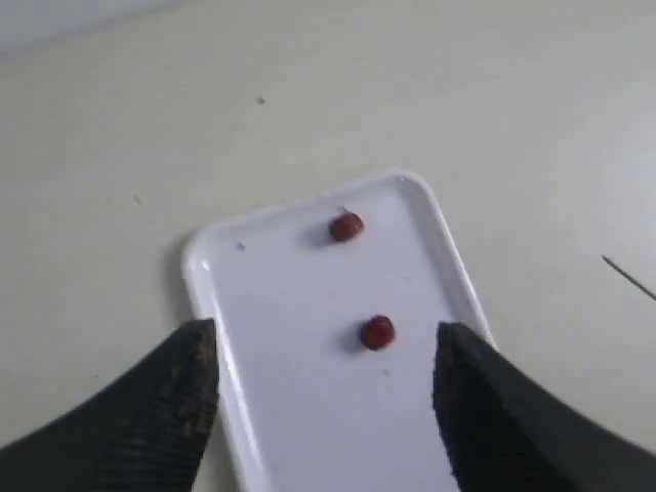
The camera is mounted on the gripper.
(1) how much sideways and how much vertical for the gripper to target the white tray located at (326, 415)
A) left by 0.001 metres, down by 0.176 metres
B) left by 0.001 metres, up by 0.176 metres
Solution: A) left by 0.001 metres, down by 0.176 metres
(2) how far do the fingers have to go forward to get to the white tray located at (326, 415)
A) 0.180 metres
B) 0.254 metres
Solution: A) 0.180 metres
